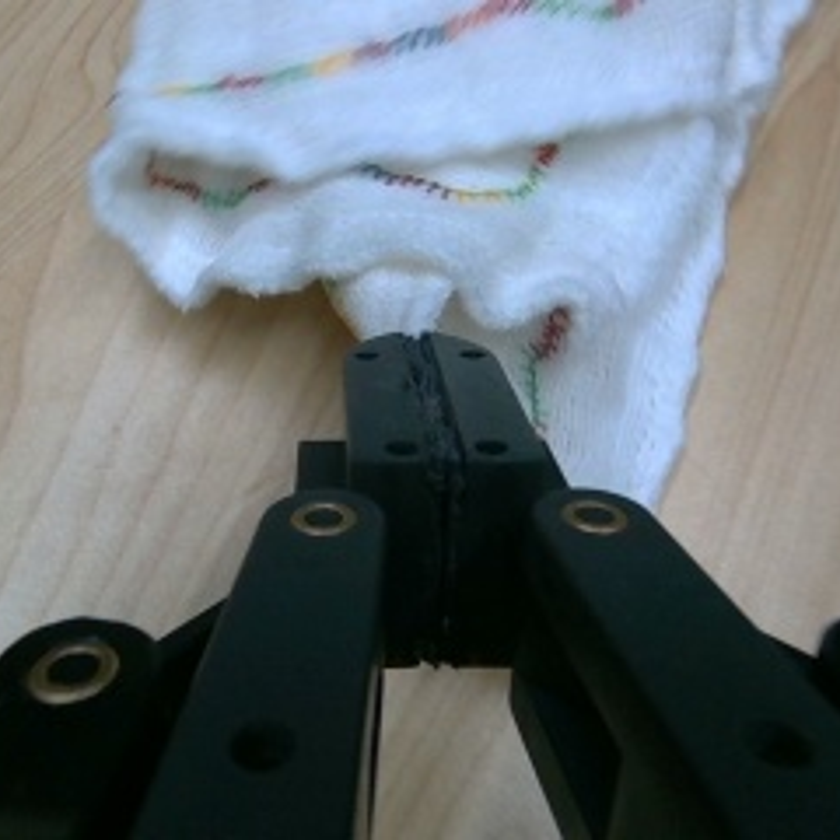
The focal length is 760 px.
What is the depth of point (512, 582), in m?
0.086
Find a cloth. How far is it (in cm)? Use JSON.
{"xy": [460, 159], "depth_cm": 13.0}
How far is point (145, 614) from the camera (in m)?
0.128
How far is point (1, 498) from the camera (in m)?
0.137
